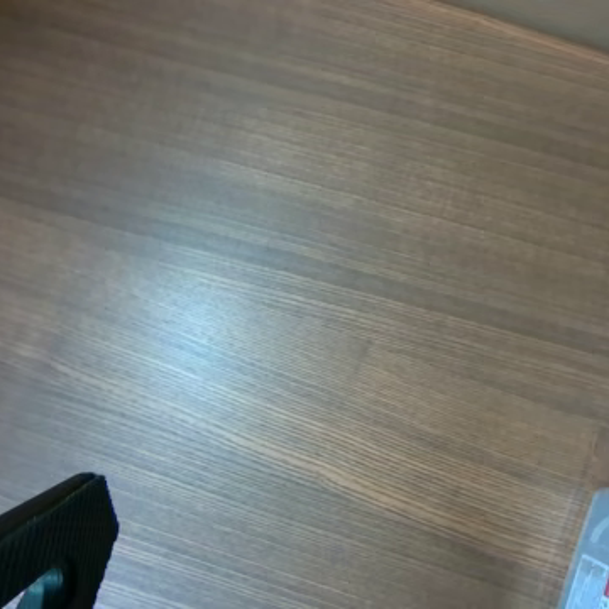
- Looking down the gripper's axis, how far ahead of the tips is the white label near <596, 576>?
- 16.3 cm.
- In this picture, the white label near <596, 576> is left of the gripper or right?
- Right.
